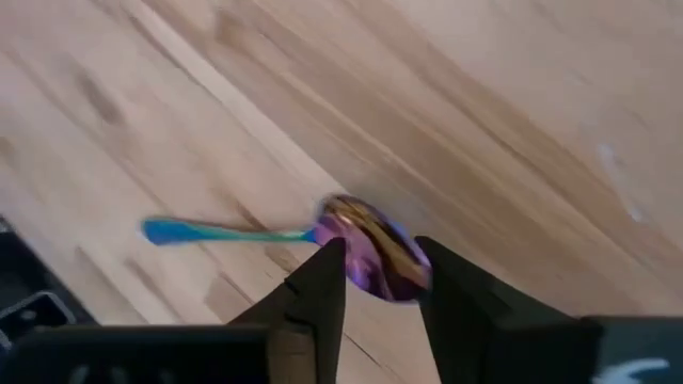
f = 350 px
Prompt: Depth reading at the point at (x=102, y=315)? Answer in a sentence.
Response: I'd say 0.308 m.

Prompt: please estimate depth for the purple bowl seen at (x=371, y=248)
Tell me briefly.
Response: Roughly 0.101 m.

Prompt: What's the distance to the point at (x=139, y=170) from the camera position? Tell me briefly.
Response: Roughly 0.180 m.

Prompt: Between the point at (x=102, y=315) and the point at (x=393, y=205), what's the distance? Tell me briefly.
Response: 0.324 m

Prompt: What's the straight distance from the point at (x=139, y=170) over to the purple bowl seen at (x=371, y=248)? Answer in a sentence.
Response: They're about 0.143 m apart.

